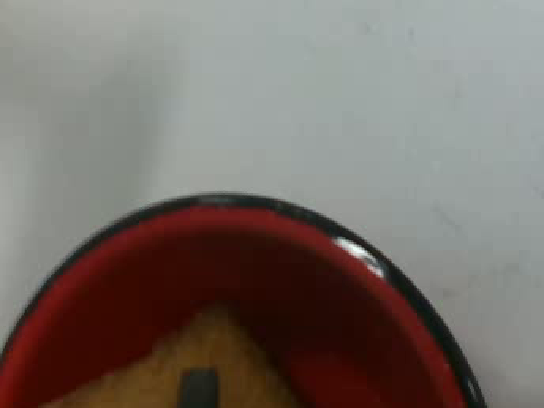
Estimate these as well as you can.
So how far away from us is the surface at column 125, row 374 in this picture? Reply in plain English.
In this image, the depth of the surface at column 125, row 374 is roughly 10.8 in.
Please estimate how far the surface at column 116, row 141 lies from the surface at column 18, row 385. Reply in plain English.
Going straight from the surface at column 116, row 141 to the surface at column 18, row 385 covers 4.0 in.
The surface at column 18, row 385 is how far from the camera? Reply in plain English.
From the viewpoint of this photo, the surface at column 18, row 385 is 10.9 in away.
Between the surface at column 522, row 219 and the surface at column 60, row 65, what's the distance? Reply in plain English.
The vector from the surface at column 522, row 219 to the surface at column 60, row 65 has a length of 7.2 in.
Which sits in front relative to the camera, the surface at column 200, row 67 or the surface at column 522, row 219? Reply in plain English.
Between the surface at column 200, row 67 and the surface at column 522, row 219, the one more in the foreground is the surface at column 522, row 219.
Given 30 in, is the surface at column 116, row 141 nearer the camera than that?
Yep.
